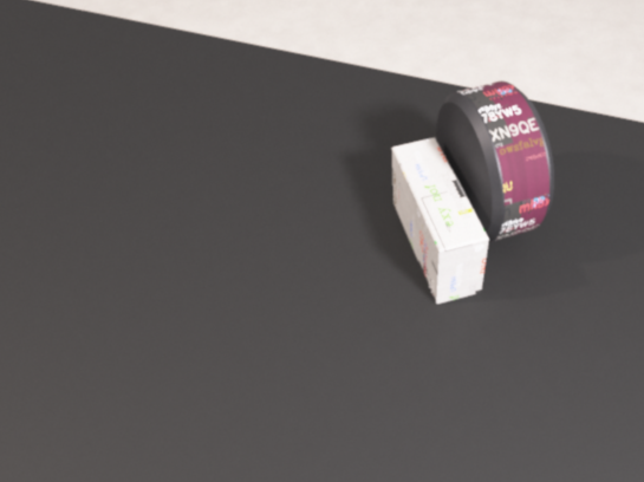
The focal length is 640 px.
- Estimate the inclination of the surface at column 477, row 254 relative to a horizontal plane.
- 90 degrees
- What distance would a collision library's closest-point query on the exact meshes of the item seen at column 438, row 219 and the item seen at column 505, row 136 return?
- 0.2 inches
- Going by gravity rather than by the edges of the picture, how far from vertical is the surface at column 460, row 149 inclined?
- 0 degrees
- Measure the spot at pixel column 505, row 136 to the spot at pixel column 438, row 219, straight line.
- 2.1 inches
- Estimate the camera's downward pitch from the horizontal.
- 49 degrees
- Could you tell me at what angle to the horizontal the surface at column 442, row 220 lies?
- 0 degrees
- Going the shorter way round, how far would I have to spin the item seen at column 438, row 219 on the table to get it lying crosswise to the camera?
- 77 degrees
